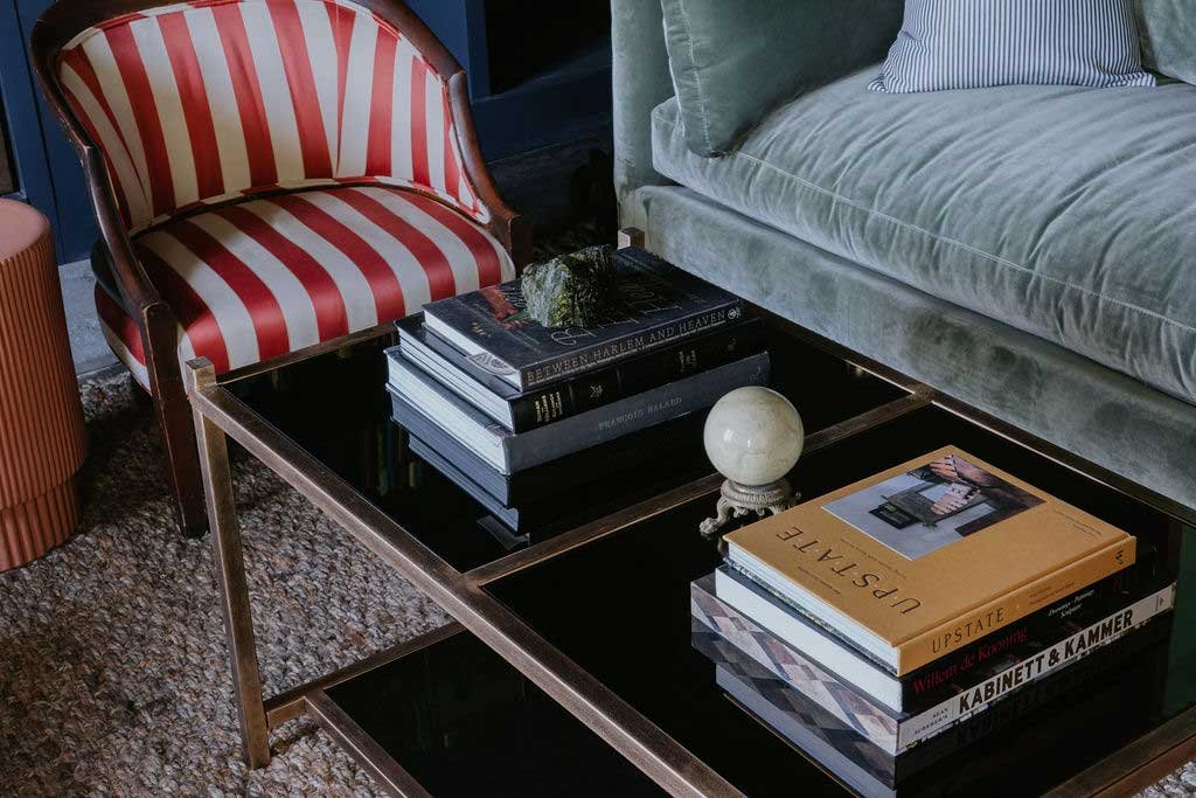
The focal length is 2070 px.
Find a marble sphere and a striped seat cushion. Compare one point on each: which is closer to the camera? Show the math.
Marble sphere: pixel (753, 436), depth: about 176.0 cm
Striped seat cushion: pixel (301, 271), depth: about 255.1 cm
Comparison: 176.0 < 255.1
Closer: marble sphere
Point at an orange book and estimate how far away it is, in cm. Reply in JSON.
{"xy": [926, 557], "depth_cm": 163.4}
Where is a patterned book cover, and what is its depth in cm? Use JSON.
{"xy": [938, 713], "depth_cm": 156.7}
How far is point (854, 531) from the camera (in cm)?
167.5
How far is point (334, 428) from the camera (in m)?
2.002
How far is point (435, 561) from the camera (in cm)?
177.4
